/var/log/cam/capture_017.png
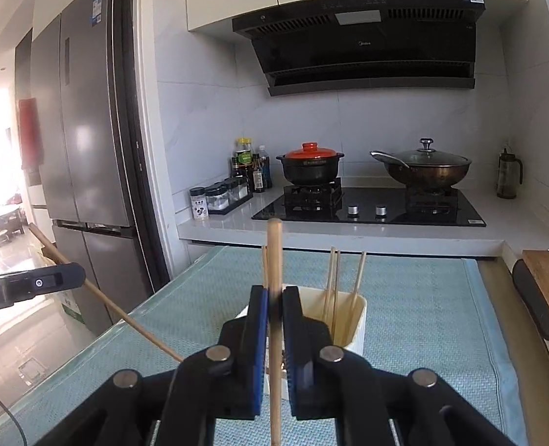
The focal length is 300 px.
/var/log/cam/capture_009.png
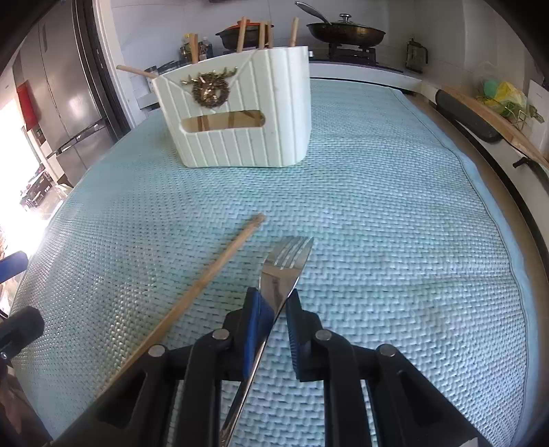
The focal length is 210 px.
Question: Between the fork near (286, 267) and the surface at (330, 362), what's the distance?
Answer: The fork near (286, 267) and the surface at (330, 362) sit about 0.075 m from each other.

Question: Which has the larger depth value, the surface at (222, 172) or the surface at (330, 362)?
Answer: When the surface at (222, 172) and the surface at (330, 362) are compared by camera distance, the farther is the surface at (222, 172).

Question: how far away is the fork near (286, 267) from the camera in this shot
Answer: Measured from the camera, the fork near (286, 267) is 0.130 m away.

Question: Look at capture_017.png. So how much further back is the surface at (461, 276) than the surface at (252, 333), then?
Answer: The distance from the camera to the surface at (461, 276) exceeds that to the surface at (252, 333) by 0.504 m.

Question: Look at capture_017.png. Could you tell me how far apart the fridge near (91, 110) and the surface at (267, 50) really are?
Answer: The vector from the fridge near (91, 110) to the surface at (267, 50) has a length of 0.725 m.

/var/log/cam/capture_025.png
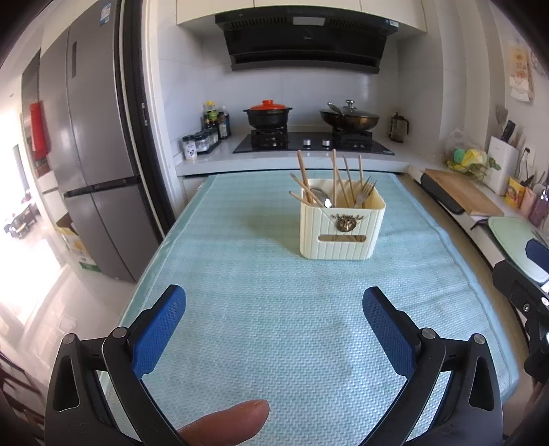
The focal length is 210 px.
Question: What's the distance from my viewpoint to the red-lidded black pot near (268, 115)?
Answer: The estimated depth of the red-lidded black pot near (268, 115) from the camera is 0.897 m.

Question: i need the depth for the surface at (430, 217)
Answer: The distance between the lens and the surface at (430, 217) is 0.513 m.

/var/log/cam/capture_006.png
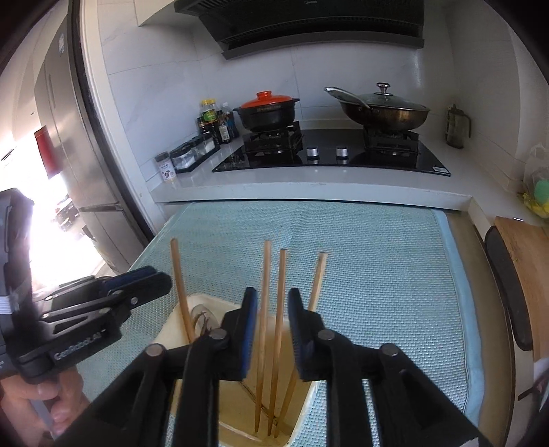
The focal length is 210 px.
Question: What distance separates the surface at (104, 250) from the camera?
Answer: The surface at (104, 250) is at a depth of 1.270 m.

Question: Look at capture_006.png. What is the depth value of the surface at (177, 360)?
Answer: The surface at (177, 360) has a depth from the camera of 0.057 m.

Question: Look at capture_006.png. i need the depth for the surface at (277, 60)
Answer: The surface at (277, 60) lies at roughly 0.704 m from the camera.

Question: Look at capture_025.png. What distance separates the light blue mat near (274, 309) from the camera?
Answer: The light blue mat near (274, 309) appears at a camera distance of 0.333 m.

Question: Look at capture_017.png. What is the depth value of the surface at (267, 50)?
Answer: The distance from the camera to the surface at (267, 50) is 1.048 m.

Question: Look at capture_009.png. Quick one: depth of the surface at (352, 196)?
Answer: The camera sees the surface at (352, 196) at a depth of 0.175 m.

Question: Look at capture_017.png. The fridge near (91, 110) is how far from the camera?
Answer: The photo places the fridge near (91, 110) at a depth of 0.935 m.

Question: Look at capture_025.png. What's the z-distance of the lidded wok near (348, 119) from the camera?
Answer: The camera sees the lidded wok near (348, 119) at a depth of 0.827 m.

